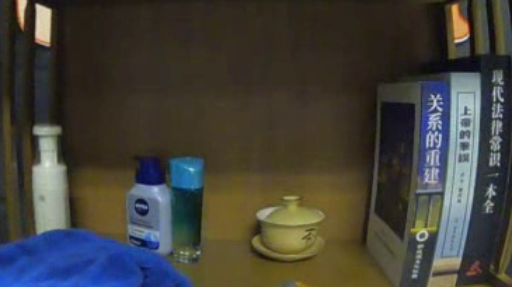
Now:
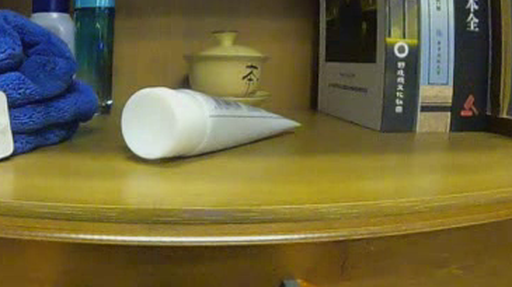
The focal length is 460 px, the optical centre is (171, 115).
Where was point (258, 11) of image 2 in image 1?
[321, 166]
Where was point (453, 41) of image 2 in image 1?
[468, 223]
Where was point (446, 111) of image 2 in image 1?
[454, 274]
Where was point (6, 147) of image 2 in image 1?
out of view
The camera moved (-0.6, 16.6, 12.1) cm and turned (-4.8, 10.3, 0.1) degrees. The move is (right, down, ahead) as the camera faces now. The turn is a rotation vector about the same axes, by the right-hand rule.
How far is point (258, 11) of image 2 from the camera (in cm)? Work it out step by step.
Same point in image 1: (321, 166)
Lens distortion: too large to triangulate
Depth ≈ 52.3 cm
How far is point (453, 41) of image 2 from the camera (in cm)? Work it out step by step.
Same point in image 1: (468, 223)
Lens distortion: too large to triangulate
Depth ≈ 33.4 cm
